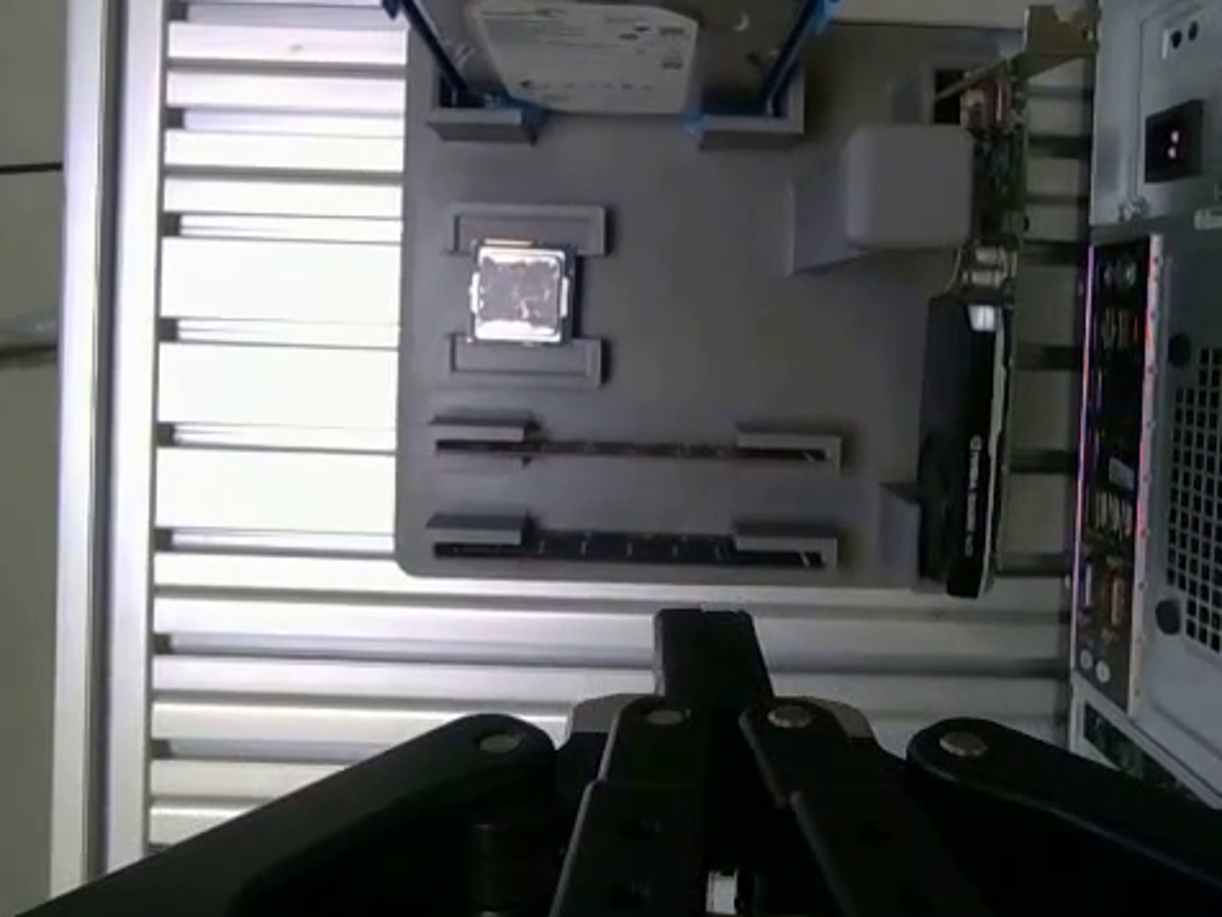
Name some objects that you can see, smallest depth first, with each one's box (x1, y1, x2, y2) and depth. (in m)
silver CPU chip: [470, 244, 575, 344]; 0.359 m
gray plastic tray: [398, 28, 996, 586]; 0.371 m

